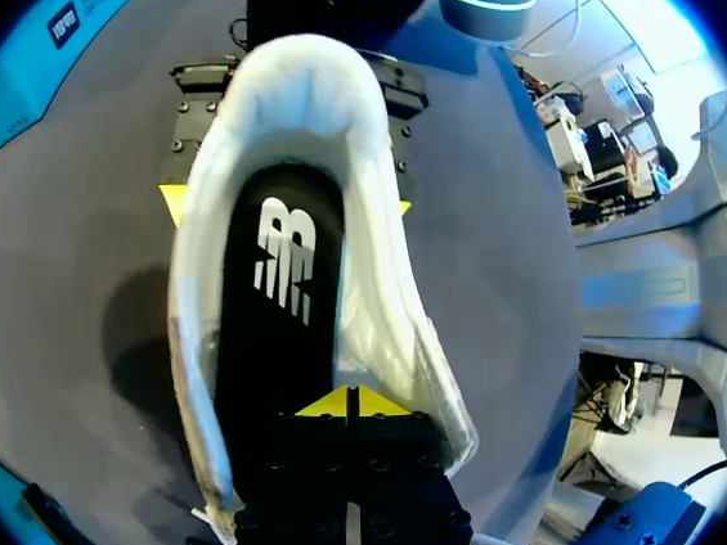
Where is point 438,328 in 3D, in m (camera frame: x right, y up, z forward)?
(0.055, -0.041, 0.191)

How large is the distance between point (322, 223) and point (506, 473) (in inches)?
12.24

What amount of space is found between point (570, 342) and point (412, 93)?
1.063 feet

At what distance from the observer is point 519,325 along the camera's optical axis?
0.223m

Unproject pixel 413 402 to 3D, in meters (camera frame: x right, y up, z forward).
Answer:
(0.019, -0.050, 0.094)

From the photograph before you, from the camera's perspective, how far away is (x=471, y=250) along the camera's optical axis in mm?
211

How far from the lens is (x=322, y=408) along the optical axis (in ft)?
0.303

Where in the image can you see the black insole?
(282, 289)

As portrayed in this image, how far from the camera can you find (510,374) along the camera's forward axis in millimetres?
214

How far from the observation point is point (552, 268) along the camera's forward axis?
25.3 centimetres

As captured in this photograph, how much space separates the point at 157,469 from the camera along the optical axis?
11.0cm

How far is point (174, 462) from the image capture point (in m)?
0.117

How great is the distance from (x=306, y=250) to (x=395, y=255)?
2.08 inches

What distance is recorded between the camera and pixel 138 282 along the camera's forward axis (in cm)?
12.8

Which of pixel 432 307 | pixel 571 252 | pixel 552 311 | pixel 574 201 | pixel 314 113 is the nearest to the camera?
pixel 314 113

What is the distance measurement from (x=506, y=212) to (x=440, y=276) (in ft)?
0.352

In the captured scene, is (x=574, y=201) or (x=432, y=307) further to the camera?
(x=574, y=201)

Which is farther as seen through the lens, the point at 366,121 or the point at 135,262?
the point at 135,262

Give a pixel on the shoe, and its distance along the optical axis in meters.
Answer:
(287,79), 0.057 meters
